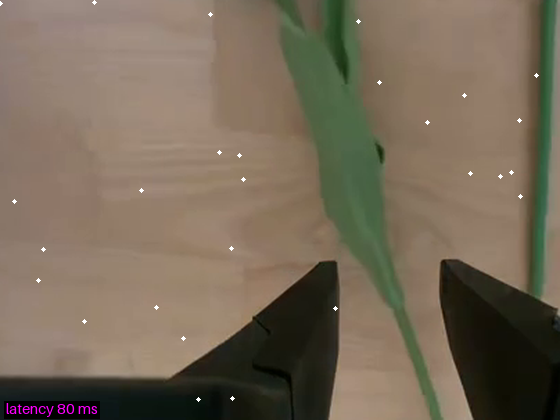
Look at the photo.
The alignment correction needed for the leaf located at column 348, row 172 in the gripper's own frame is 0.9 cm left and 1.6 cm up.
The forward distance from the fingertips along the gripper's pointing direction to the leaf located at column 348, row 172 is 4.4 cm.
